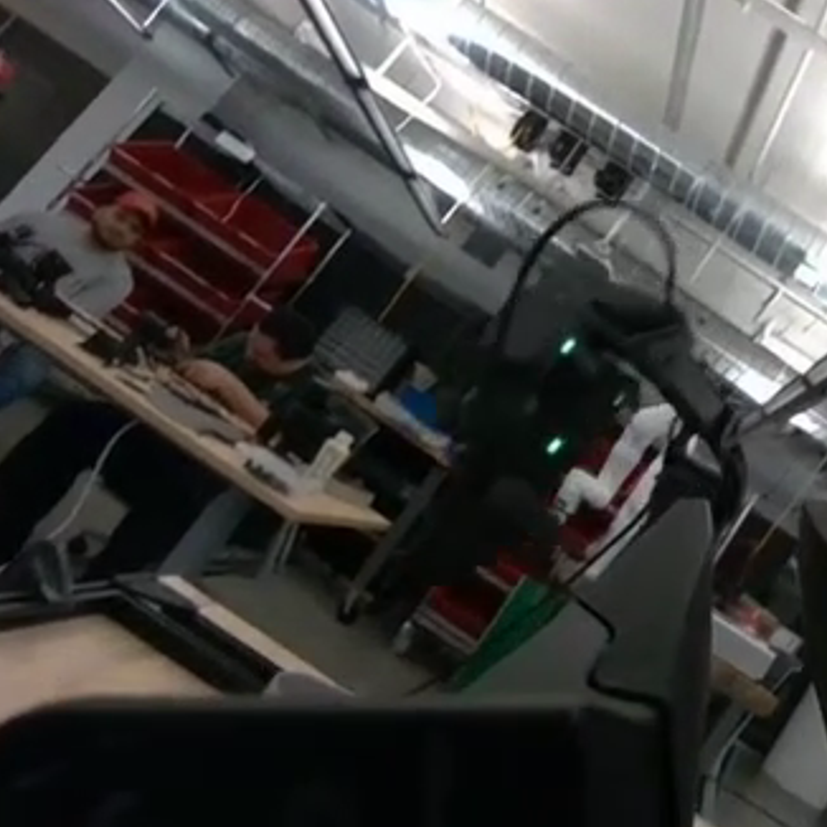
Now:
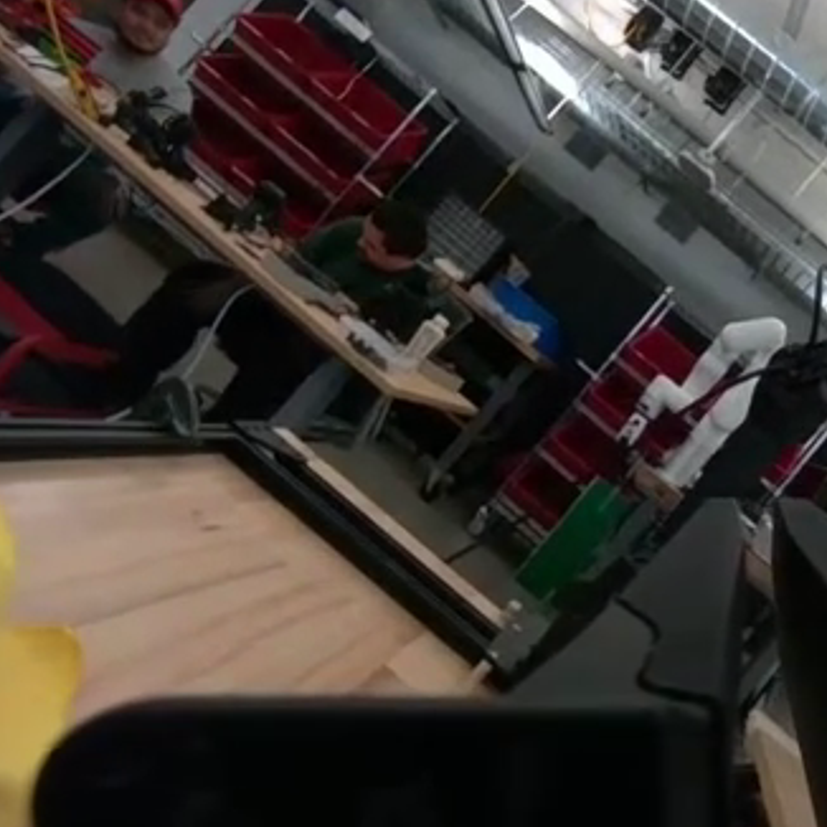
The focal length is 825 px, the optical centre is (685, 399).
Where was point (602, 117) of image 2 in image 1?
[496, 217]
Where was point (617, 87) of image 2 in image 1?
[509, 188]
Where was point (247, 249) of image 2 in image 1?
[130, 384]
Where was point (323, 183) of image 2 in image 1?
[213, 306]
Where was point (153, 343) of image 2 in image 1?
[32, 485]
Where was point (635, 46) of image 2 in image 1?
[523, 148]
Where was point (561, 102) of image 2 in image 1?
[455, 206]
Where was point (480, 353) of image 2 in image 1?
[391, 464]
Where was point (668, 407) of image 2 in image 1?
[586, 500]
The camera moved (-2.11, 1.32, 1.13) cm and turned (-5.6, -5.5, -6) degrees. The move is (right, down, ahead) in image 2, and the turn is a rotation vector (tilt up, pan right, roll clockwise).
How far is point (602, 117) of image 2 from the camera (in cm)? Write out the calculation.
In image 1: (496, 217)
Lens distortion: small
Corrected for the turn = (496, 217) rotated by (5.6, 5.5, 6) degrees = (598, 119)
Parallax in x = 598 - 602 = -4 px, too small to triangulate
Estimated depth ~ 440.1 cm
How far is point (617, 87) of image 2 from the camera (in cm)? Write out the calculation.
In image 1: (509, 188)
Lens distortion: small
Corrected for the turn = (509, 188) rotated by (5.6, 5.5, 6) degrees = (614, 90)
Parallax in x = 614 - 617 = -3 px, too small to triangulate
Estimated depth ~ 438.6 cm
